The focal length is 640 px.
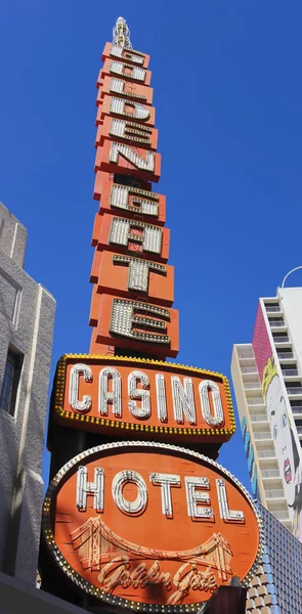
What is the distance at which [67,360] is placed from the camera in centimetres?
1884

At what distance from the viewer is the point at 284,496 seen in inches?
2960

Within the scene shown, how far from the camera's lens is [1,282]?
14039 millimetres

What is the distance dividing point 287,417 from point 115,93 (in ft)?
165

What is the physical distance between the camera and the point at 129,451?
17.5 meters

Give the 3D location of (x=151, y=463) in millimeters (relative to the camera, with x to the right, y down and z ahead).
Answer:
(0, 4243, 17500)

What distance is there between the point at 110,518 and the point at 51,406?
372 cm

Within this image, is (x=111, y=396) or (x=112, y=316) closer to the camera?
(x=111, y=396)

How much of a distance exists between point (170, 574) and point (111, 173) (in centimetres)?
1913

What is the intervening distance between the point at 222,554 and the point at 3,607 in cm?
800

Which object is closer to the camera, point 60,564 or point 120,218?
point 60,564

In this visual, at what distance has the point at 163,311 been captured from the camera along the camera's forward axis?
78.2ft

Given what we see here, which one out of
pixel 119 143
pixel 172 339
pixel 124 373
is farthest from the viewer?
pixel 119 143

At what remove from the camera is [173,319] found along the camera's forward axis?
24047 mm

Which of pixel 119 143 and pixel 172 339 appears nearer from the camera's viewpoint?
pixel 172 339

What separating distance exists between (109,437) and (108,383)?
1.80 metres

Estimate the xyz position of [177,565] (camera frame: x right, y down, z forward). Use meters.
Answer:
(0.65, 6.30, 15.70)

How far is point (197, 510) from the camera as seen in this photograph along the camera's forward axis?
17.0 metres

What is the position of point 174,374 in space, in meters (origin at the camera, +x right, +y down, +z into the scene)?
(0.74, 2.11, 20.25)

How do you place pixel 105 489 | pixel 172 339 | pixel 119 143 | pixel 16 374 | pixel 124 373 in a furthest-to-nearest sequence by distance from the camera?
pixel 119 143
pixel 172 339
pixel 124 373
pixel 105 489
pixel 16 374

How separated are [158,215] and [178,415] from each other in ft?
37.1

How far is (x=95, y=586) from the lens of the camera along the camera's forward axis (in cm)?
1456

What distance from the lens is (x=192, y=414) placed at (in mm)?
19219
